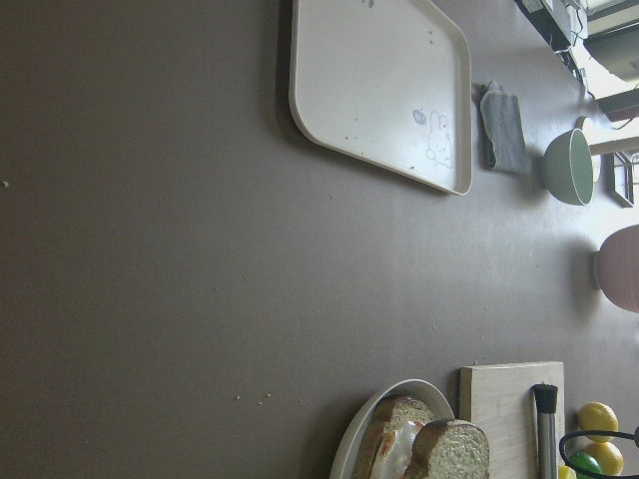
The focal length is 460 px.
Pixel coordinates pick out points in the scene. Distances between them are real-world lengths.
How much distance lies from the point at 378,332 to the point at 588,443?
2.239 feet

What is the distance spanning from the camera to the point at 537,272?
0.762 meters

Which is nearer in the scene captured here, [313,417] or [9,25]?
[9,25]

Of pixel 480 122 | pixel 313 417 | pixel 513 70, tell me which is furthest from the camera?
pixel 513 70

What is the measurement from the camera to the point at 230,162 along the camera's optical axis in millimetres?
338

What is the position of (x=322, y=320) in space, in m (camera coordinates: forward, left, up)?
(0.396, -0.003, -0.067)

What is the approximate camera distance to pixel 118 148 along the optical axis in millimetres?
280

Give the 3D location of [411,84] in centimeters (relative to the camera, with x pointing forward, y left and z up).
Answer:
(52.0, -10.3, 17.7)

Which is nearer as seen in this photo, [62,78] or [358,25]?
[62,78]

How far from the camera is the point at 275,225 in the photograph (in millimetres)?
364

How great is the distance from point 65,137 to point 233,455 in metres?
0.232

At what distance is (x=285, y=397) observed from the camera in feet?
1.180

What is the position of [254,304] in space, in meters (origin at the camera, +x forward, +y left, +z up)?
(0.345, 0.049, -0.047)

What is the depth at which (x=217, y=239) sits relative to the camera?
32.6 centimetres

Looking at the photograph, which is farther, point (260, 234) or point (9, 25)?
point (260, 234)

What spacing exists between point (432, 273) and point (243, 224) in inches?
10.52

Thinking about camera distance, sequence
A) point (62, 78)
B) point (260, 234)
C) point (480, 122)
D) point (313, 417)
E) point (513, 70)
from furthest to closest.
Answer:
1. point (513, 70)
2. point (480, 122)
3. point (313, 417)
4. point (260, 234)
5. point (62, 78)

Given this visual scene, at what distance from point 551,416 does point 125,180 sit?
2.116 ft

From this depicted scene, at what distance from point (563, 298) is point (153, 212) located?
0.791 m

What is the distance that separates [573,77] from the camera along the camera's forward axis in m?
1.007

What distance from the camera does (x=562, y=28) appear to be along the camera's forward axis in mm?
1104

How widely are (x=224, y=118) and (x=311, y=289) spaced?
0.153 metres

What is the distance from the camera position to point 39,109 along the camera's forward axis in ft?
0.822
